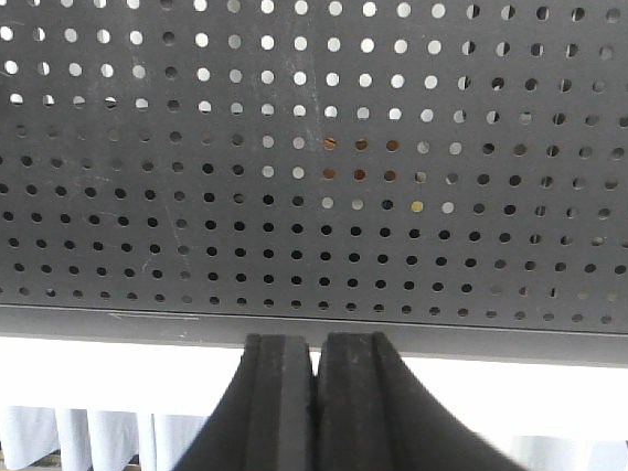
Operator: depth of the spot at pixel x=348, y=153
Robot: ~28.0 cm.
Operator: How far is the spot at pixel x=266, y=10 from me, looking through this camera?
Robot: ~25.8 cm.
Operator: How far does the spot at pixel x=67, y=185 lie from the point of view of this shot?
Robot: ~29.4 cm.
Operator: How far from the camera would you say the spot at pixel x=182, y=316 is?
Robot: ~32.3 cm.
